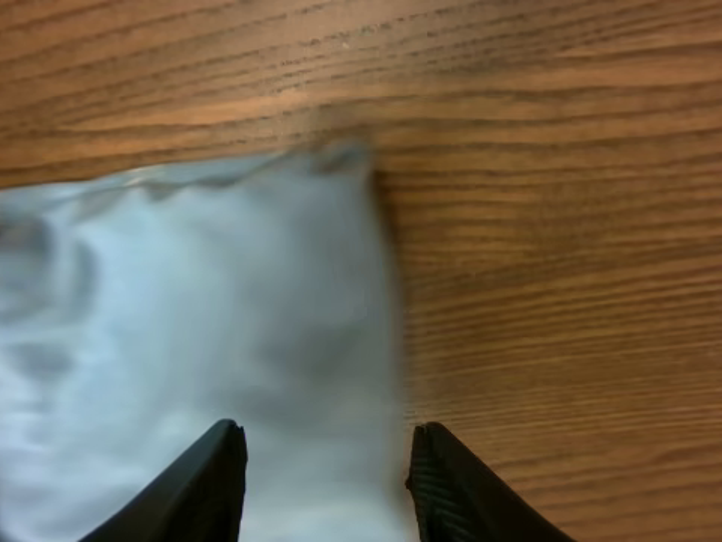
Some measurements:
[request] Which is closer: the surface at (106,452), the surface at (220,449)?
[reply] It's the surface at (220,449).
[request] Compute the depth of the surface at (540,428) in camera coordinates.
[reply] 0.216 m or so.
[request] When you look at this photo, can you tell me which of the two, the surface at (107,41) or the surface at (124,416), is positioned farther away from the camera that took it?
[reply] The surface at (124,416) is farther.
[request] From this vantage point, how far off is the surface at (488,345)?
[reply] 0.203 m from the camera.
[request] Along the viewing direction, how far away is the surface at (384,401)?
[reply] The depth is 0.211 m.
